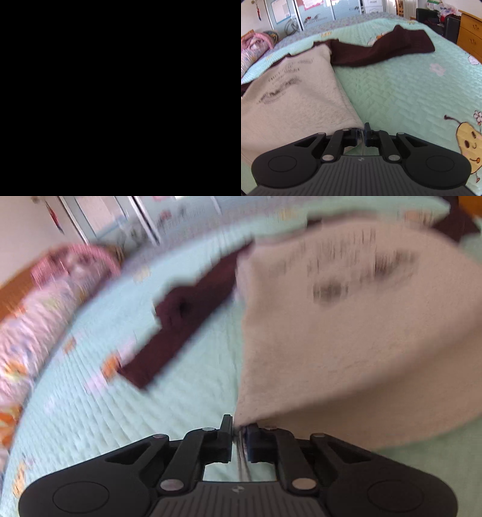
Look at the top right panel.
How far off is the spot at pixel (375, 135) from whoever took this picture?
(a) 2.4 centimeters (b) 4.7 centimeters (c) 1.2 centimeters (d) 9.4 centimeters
d
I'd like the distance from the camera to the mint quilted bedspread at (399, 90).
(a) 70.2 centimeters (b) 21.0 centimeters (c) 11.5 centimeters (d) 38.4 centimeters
b
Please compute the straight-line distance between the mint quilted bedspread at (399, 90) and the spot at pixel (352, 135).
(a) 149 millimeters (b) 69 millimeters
a
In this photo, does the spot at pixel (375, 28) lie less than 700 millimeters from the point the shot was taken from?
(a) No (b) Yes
b
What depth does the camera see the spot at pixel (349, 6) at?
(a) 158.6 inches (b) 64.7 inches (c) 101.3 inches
b
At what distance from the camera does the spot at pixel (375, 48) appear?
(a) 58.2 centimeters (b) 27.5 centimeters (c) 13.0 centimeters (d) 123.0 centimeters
b
